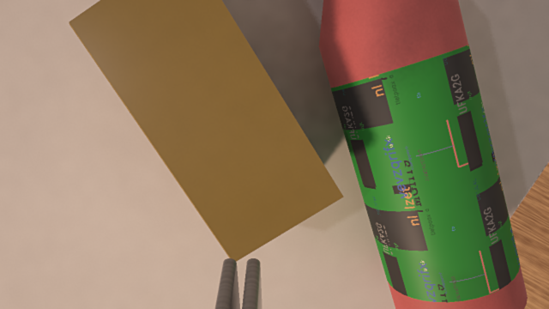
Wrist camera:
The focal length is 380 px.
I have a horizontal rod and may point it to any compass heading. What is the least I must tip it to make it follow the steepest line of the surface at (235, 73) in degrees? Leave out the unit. 0
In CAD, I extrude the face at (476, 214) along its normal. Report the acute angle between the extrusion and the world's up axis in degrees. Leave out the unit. 12
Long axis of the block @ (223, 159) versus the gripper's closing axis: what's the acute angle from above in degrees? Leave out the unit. 58
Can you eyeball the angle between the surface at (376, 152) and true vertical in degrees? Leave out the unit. 41
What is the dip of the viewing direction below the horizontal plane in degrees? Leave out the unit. 81
